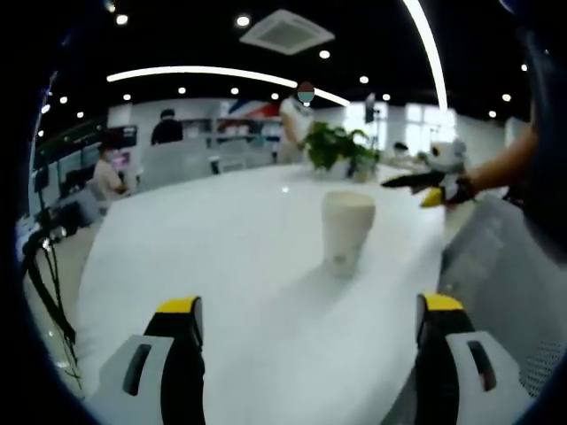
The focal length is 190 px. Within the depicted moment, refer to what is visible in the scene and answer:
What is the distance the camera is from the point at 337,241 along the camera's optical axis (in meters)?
0.23

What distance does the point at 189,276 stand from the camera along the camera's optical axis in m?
0.24

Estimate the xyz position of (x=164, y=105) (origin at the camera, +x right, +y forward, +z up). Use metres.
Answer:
(-3.593, 3.257, 2.917)

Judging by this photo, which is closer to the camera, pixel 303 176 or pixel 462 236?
pixel 462 236

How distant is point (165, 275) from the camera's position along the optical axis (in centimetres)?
23.2

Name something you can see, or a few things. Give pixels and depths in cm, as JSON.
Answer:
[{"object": "paper cup", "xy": [347, 232], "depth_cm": 21.6}]

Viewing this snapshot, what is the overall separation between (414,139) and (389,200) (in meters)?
5.33

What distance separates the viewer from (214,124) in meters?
4.43

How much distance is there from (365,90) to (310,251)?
583.7 centimetres

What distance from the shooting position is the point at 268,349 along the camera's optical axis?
0.15m

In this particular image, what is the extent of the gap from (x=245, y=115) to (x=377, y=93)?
4052mm

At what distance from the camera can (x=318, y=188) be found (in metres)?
0.77

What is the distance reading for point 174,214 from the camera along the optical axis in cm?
46.8

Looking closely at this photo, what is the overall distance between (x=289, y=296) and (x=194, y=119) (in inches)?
217.23

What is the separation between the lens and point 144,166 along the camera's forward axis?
757 mm

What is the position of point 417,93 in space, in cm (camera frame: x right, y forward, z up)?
(299.5, 342.8, 323.9)

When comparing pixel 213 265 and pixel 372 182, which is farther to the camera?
pixel 372 182

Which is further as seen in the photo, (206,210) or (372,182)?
(372,182)
